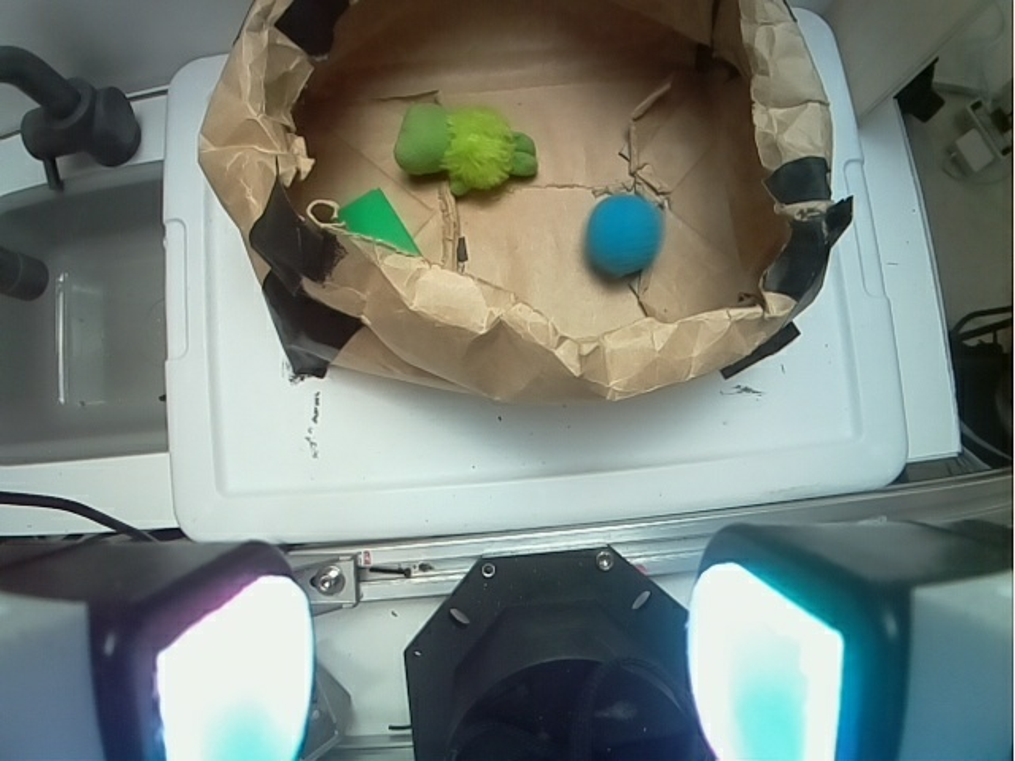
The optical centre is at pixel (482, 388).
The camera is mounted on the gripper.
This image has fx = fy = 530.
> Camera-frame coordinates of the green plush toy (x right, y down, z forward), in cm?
(-0.6, -12.8, 27.1)
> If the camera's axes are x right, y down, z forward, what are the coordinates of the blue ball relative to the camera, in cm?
(7.5, -8.6, 27.0)
